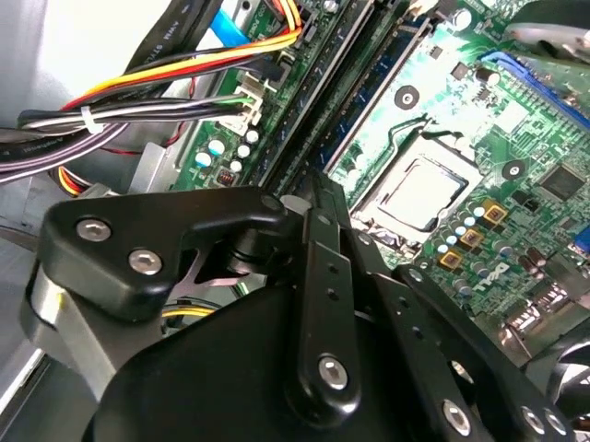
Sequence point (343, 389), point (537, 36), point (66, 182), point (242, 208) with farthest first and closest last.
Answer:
point (66, 182)
point (537, 36)
point (242, 208)
point (343, 389)

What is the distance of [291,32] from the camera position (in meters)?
0.132

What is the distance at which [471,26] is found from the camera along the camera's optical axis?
0.522ft

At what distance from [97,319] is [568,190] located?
0.235 meters

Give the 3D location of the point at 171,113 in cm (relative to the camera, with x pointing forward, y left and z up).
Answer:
(12.9, 4.4, 3.7)

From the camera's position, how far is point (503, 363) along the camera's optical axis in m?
0.093

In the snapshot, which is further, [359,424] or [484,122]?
[484,122]

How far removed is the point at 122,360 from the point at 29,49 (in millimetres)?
186

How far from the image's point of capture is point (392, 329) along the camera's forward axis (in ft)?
0.269

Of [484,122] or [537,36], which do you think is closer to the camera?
[537,36]

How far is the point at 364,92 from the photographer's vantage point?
16.5 cm

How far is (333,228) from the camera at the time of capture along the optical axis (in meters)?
0.117

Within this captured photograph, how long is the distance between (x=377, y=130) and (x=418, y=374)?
13.6cm

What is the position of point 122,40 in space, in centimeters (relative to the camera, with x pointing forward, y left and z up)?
(17.5, 8.3, 8.6)

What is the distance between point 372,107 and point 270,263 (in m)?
0.094

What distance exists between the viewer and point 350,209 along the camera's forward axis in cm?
20.3

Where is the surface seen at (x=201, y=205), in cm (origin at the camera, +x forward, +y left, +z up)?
(9.7, 2.4, 0.3)

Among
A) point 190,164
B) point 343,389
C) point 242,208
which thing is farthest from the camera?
point 190,164

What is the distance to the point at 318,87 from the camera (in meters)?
0.143

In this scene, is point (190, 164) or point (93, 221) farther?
point (190, 164)

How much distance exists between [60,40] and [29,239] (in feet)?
0.336

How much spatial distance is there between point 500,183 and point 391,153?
0.216ft

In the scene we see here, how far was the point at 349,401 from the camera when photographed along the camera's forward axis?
0.060 metres
